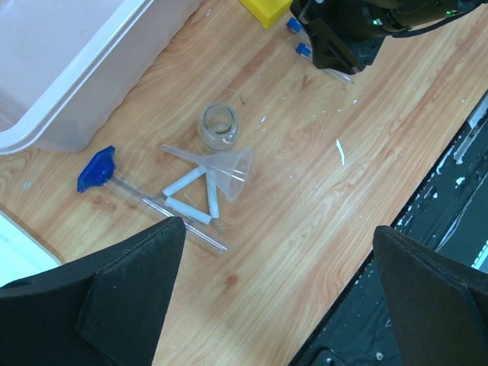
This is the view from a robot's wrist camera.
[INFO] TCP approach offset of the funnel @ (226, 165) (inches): 6.4
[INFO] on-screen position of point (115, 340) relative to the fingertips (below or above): below
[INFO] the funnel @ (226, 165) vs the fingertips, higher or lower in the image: higher
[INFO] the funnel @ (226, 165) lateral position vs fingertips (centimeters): left: 5.8
